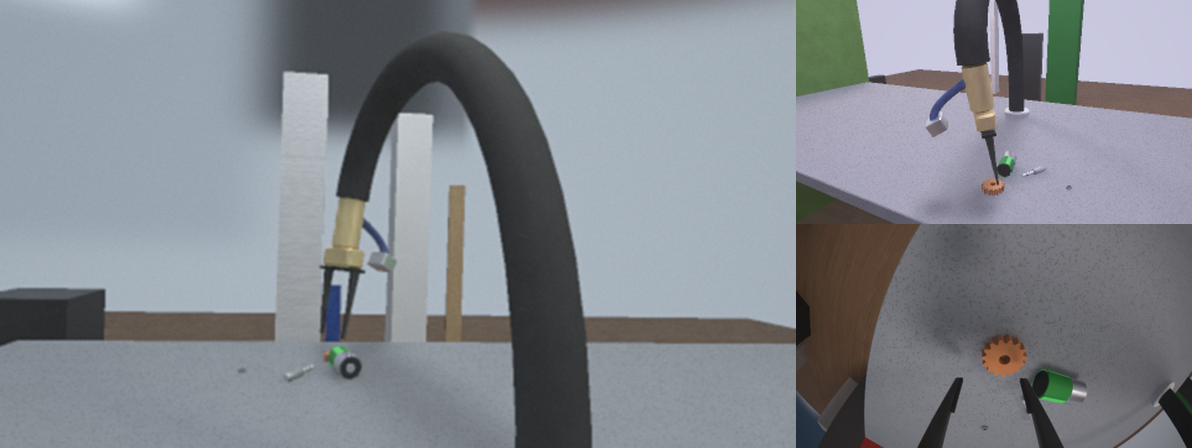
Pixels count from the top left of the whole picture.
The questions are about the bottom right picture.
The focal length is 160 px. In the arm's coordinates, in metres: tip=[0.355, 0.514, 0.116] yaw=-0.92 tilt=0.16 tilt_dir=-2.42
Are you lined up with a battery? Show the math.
Battery: pixel (1059, 387)
Spot straight below the gripper: (991, 363)
Error right in the image: about 0.070 m
Error up in the image: about -0.021 m
Image right, in the arm's axes = (cos(yaw), sin(yaw)) = (cos(-0.92), sin(-0.92)) = (0.606, -0.796)
Image up, in the arm's axes = (-sin(yaw), cos(yaw)) = (0.796, 0.606)
Move = error right * image right + error up * image up = 0.070 * (0.606, -0.796) + (-0.021) * (0.796, 0.606) = (0.026, -0.068) m
New position = tip + move = (0.355, 0.514) + (0.026, -0.068) = (0.381, 0.446) m
Distance to move = sqrt(0.026^2 + (-0.068)^2) = 0.073 m
Lined up (within 0.02 m)? 0.073 >= 0.02, so no
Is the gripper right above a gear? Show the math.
Gear: pixel (1002, 349)
Spot straight below the gripper: (991, 363)
Error right in the image: about 0.010 m
Error up in the image: about 0.016 m
Image right, in the arm's axes = (cos(yaw), sin(yaw)) = (cos(-0.92), sin(-0.92)) = (0.606, -0.796)
Image up, in the arm's axes = (-sin(yaw), cos(yaw)) = (0.796, 0.606)
Move = error right * image right + error up * image up = 0.010 * (0.606, -0.796) + 0.016 * (0.796, 0.606) = (0.019, 0.002) m
New position = tip + move = (0.355, 0.514) + (0.019, 0.002) = (0.374, 0.516) m
Distance to move = sqrt(0.019^2 + 0.002^2) = 0.019 m
Lined up (within 0.02 m)? 0.019 < 0.02, so yes
